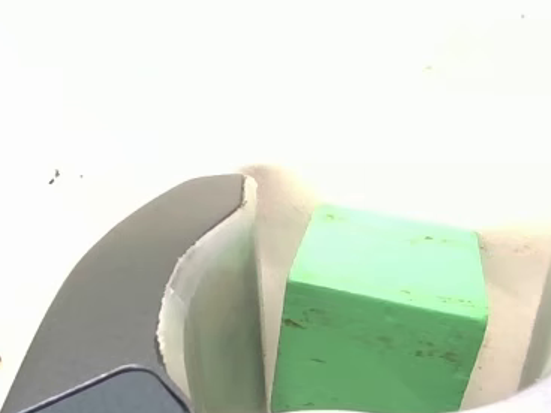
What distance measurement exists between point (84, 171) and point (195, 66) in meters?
0.047

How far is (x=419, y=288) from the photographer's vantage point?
120mm

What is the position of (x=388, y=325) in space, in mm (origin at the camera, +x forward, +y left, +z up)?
(119, -23, -24)

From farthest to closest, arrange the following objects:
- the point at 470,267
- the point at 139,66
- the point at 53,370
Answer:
1. the point at 139,66
2. the point at 470,267
3. the point at 53,370

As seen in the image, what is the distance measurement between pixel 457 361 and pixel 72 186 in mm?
115

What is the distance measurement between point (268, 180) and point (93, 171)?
0.051 metres

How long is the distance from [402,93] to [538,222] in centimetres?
4.6

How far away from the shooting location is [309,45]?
0.139 meters

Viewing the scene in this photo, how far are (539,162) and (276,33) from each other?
6.8 centimetres

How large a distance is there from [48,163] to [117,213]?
0.024 metres

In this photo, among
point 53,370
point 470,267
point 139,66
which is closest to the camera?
point 53,370

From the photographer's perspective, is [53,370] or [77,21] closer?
[53,370]

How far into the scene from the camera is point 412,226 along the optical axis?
144 mm

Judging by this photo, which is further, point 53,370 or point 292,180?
point 292,180

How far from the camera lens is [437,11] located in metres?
0.130

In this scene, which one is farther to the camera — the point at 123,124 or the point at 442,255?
the point at 123,124

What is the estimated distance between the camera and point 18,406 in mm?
69

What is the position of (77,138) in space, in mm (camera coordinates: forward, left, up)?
(163, 56, 19)

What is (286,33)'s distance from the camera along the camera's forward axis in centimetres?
13.9

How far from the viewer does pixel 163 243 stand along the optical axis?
0.092 metres

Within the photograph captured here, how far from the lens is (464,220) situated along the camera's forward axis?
0.148 m

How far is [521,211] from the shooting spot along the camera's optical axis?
14.4 cm

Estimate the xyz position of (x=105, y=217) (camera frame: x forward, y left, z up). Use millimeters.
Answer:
(171, 50, -3)
